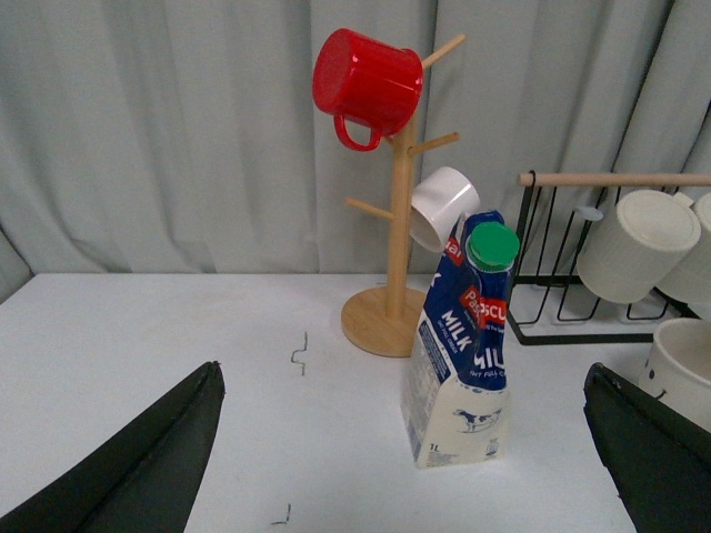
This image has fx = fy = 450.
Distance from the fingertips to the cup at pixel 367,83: 11.6 inches.
